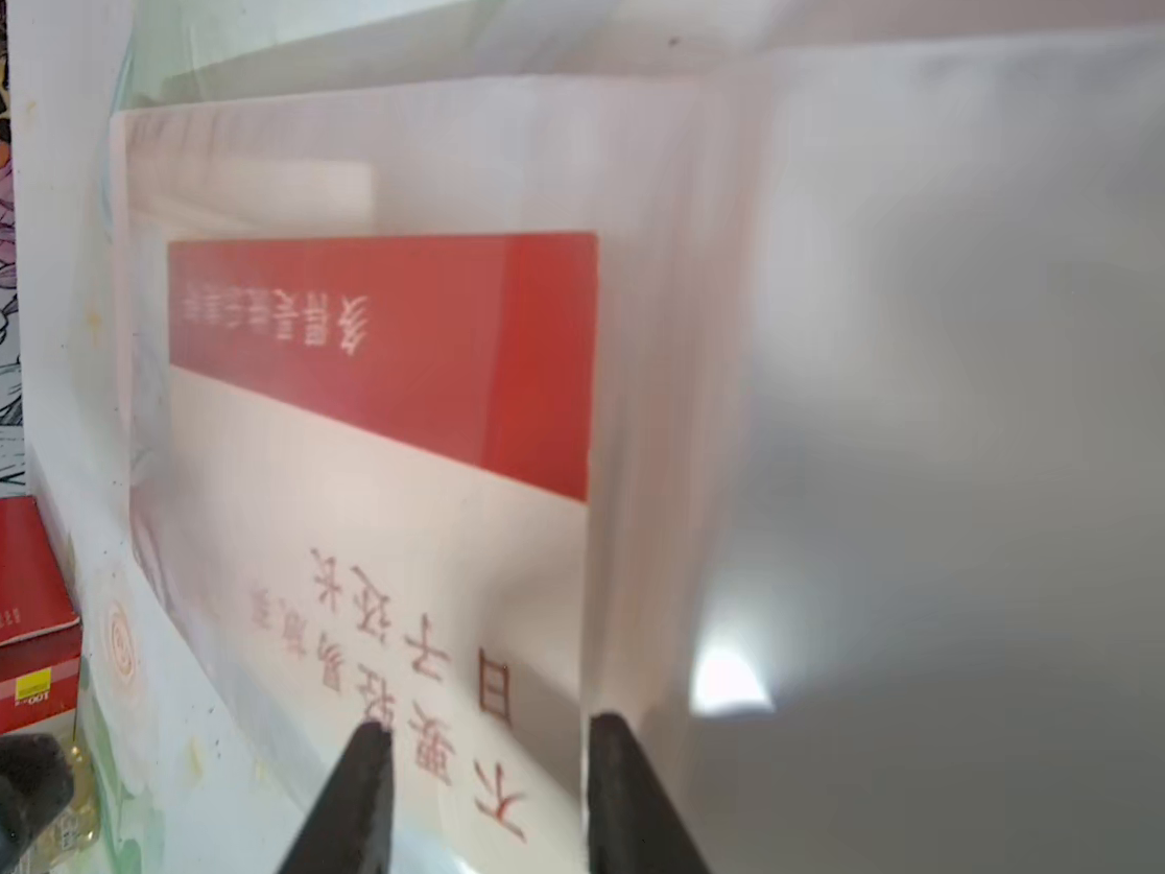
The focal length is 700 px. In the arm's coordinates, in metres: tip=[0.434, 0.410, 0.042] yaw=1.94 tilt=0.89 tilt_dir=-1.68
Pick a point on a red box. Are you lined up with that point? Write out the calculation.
Red box: at (8, 614)
Spot straight below the gripper: (552, 709)
Gap right in the picture ≈ -0.335 m
Gap up in the picture ≈ -0.098 m (measured in the arm's xy plane; from this camera angle, the point appears above the landing spot)
Picture right, in the arm's axes = (cos(yaw), sin(yaw)) = (cos(1.94), sin(1.94)) = (-0.361, 0.933)
Picture up, in the arm's axes = (-sin(yaw), cos(yaw)) = (-0.933, -0.361)
Move = gap right * picture right + gap up * picture up = -0.335 * (-0.361, 0.933) + (-0.098) * (-0.933, -0.361) = (0.212, -0.277) m
New position = tip + move = (0.434, 0.410) + (0.212, -0.277) = (0.646, 0.133) m
Length of the move = sqrt(0.212^2 + (-0.277)^2) = 0.349 m
Lined up (within 0.02 m)? 0.349 >= 0.02, so no
